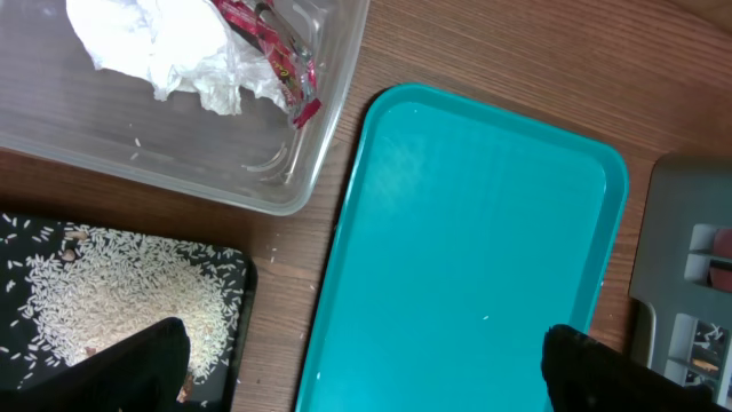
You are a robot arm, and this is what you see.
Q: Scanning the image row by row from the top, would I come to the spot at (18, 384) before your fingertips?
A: no
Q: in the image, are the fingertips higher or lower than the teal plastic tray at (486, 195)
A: lower
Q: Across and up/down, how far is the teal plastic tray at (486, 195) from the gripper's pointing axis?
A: right 0.123 m, down 0.085 m
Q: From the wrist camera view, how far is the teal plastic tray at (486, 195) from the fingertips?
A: 0.316 m
